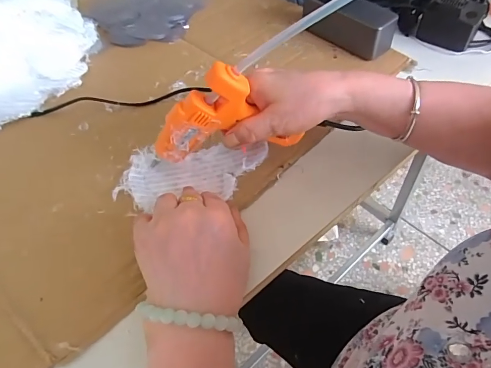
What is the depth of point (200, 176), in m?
0.369
